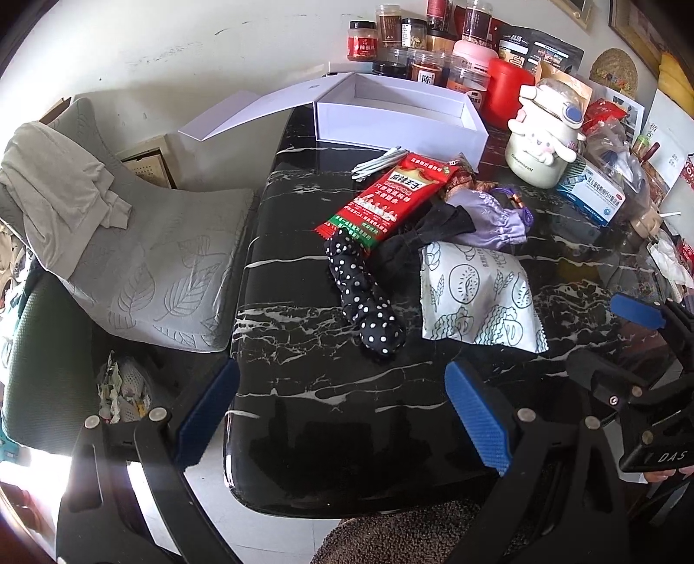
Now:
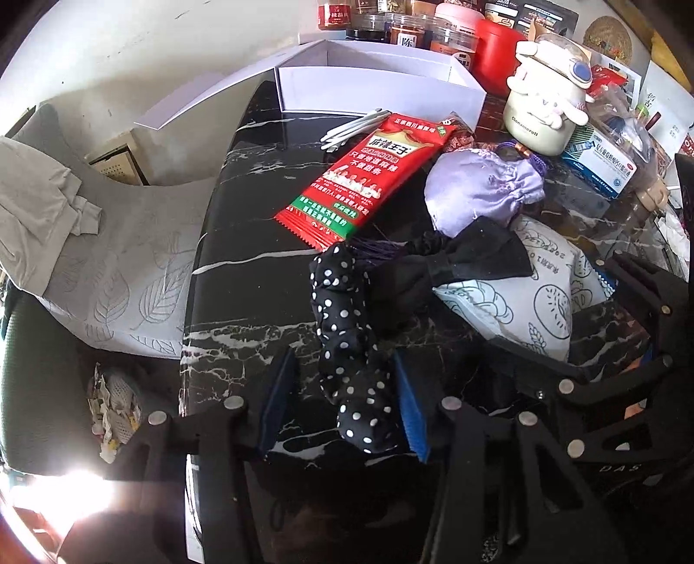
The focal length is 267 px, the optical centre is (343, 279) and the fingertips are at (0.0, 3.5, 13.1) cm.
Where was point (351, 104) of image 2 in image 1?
[376, 140]
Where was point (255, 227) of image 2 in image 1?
[299, 236]
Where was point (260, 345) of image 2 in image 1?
[302, 321]
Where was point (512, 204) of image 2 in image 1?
[498, 243]
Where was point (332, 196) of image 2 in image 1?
[360, 217]
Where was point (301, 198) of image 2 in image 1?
[336, 216]
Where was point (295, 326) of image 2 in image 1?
[329, 308]
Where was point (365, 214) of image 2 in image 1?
[384, 232]
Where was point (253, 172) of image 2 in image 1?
[295, 192]
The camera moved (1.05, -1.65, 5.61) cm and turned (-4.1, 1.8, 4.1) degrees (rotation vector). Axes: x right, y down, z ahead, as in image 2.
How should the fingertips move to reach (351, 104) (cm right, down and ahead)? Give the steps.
Same point in image 1: (376, 140)
Lens distortion: too large to triangulate
Depth by eye ≈ 24.9 cm
Right of the camera ≈ 0.9 cm
Down from the camera ≈ -19.3 cm
From the fingertips = (right, down, depth) − fingertips = (0.9, -19.3, 24.9) − (0.0, 3.5, 13.1) = (0.9, -22.8, 11.8) cm
Between the fingers? no
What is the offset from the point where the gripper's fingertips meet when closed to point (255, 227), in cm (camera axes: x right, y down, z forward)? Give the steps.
Same point in image 1: (299, 236)
Lens distortion: too large to triangulate
Depth by eye ≈ 17.4 cm
Right of the camera ≈ -6.0 cm
Down from the camera ≈ -3.6 cm
From the fingertips = (right, down, depth) − fingertips = (-6.0, -3.6, 17.4) − (0.0, 3.5, 13.1) = (-6.0, -7.1, 4.3) cm
Between the fingers? no
